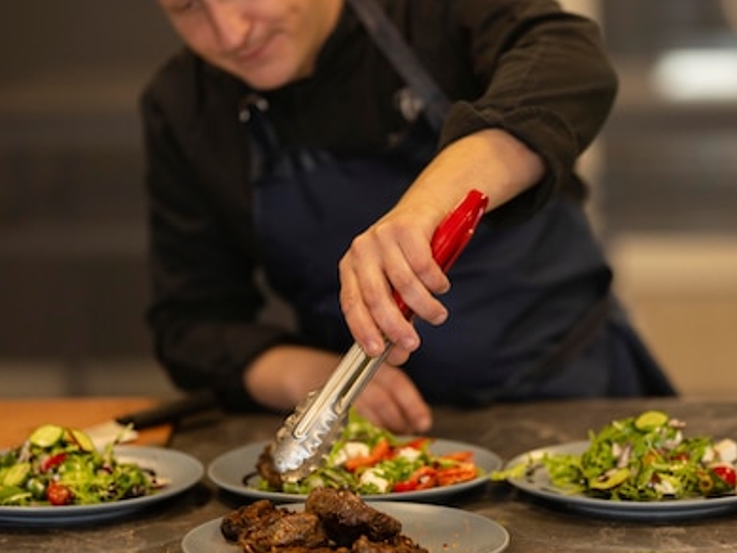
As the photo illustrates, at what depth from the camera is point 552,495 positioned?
174cm

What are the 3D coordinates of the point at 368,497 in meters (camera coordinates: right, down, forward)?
(0.00, 0.23, 1.75)

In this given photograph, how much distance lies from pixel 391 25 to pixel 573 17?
12.1 inches

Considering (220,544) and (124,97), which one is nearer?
(220,544)

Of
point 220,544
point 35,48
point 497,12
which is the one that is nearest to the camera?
point 220,544

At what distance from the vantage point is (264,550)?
1.50 metres

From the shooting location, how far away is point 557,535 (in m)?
1.69

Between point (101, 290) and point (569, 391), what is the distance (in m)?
3.27

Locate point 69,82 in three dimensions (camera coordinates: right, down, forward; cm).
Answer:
(-95, -61, 545)

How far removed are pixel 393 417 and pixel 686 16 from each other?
387cm

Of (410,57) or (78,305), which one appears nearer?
(410,57)

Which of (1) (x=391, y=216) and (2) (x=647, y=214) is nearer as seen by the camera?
(1) (x=391, y=216)

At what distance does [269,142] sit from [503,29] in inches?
15.2

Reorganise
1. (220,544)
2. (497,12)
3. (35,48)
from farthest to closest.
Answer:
(35,48), (497,12), (220,544)

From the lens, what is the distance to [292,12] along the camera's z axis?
234 cm

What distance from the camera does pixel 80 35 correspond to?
17.8ft

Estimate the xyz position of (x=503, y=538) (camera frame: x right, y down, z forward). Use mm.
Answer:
(123, 240, 1558)

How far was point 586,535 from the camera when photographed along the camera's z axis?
1.69 metres

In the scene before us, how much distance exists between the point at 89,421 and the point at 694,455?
918 millimetres

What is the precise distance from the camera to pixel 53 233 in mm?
5540

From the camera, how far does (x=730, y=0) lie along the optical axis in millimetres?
5701

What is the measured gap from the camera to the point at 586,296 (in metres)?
2.60

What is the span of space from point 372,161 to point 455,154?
58 centimetres
